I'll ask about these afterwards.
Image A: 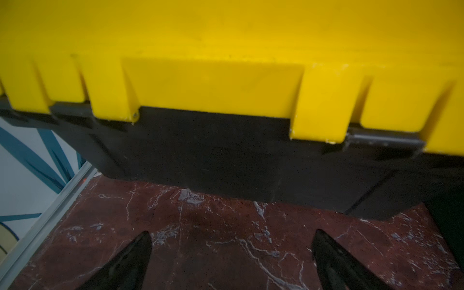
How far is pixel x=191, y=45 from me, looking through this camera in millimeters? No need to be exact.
69
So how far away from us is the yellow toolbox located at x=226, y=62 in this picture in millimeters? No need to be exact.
67
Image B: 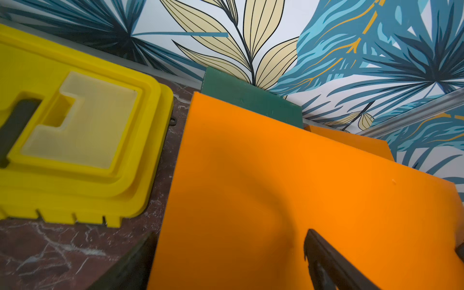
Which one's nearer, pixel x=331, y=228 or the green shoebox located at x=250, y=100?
pixel x=331, y=228
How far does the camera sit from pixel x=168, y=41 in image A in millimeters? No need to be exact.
70
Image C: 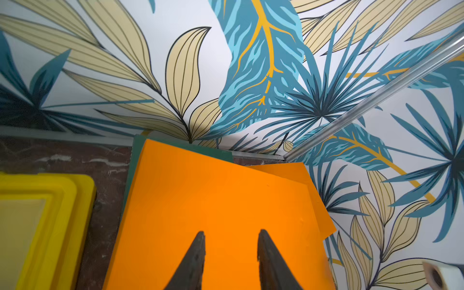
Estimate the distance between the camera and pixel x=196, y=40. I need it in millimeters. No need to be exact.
307
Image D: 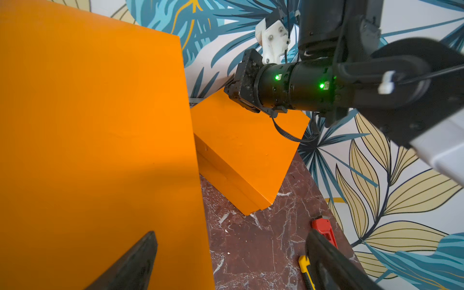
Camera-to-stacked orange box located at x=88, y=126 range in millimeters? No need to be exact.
141
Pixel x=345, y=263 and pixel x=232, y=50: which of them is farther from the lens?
pixel x=232, y=50
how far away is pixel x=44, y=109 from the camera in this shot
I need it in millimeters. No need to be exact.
134
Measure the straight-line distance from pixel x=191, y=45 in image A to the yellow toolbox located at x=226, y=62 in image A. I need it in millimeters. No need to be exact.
17
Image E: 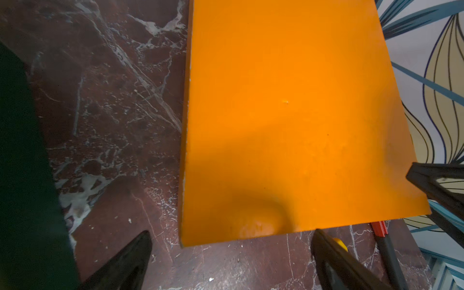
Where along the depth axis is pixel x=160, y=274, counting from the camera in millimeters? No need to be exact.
173
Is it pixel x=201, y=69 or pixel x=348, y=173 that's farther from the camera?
pixel x=348, y=173
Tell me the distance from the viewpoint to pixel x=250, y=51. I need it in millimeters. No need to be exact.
127
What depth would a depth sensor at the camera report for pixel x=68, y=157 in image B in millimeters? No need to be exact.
154
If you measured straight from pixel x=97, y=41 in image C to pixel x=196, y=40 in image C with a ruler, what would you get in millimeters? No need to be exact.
163
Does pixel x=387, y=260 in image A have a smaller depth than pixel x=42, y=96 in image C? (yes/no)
yes
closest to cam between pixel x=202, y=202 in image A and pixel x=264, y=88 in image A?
pixel x=264, y=88 in image A
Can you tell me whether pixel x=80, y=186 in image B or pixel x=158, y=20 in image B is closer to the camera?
pixel x=80, y=186 in image B
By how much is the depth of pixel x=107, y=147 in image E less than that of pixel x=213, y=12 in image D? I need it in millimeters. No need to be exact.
204
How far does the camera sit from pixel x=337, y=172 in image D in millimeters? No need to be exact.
539
